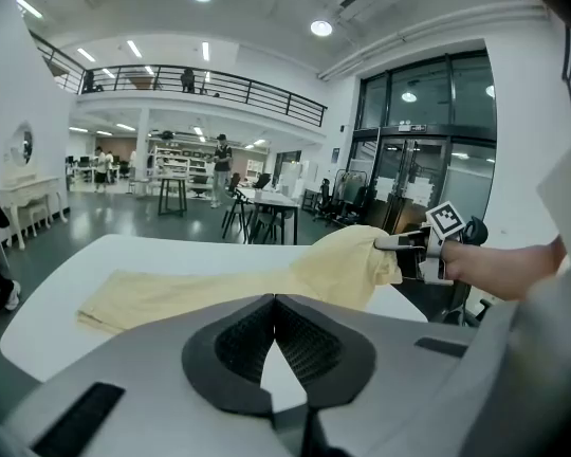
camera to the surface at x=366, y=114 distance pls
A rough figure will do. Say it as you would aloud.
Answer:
Thirteen feet.
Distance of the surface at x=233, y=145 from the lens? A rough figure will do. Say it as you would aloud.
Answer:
Twenty feet.
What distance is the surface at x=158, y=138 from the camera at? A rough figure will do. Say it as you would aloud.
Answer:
Ten feet.
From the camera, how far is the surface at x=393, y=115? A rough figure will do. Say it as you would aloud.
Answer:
Ten feet.
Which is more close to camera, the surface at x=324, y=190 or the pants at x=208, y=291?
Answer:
The pants at x=208, y=291.
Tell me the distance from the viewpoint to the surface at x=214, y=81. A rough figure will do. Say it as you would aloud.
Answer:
Ten feet.
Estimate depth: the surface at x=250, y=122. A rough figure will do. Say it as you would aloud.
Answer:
Thirteen feet.
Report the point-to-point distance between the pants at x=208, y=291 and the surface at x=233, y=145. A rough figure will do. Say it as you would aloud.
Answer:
Twenty-four feet.
